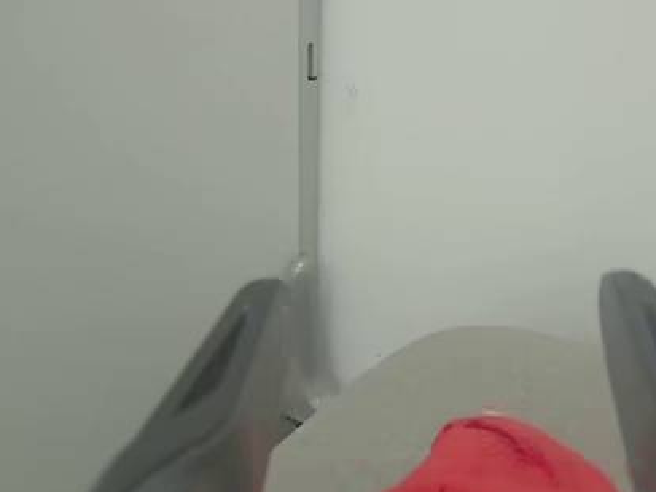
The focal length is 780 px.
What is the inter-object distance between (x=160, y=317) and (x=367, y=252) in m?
0.224

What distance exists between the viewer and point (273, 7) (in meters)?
0.712

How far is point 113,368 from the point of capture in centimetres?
69.3

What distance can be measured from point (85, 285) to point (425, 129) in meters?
0.322

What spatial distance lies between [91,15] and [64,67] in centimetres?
4.1

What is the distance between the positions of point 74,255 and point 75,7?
180 mm

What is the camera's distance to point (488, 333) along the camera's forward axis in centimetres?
54.7

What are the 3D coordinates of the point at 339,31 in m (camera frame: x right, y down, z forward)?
(0.012, -0.205, 0.756)

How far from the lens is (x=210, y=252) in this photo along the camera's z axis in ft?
2.446

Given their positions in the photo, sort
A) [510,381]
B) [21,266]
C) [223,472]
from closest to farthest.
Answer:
[223,472], [510,381], [21,266]

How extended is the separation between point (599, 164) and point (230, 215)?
340 millimetres

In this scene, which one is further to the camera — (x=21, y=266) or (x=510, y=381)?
(x=21, y=266)

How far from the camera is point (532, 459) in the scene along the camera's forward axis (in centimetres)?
33.3

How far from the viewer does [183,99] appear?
2.181 ft

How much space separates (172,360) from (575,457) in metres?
0.485

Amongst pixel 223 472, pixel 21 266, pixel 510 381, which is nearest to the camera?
pixel 223 472

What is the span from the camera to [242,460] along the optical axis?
8.6 cm

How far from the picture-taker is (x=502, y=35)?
655 mm

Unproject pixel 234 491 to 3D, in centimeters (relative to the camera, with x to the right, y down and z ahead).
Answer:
(-0.9, 2.6, 8.5)

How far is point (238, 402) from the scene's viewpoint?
8.6 centimetres

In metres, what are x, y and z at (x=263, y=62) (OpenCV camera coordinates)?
(-0.056, -0.165, 0.724)

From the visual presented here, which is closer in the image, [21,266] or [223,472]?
[223,472]
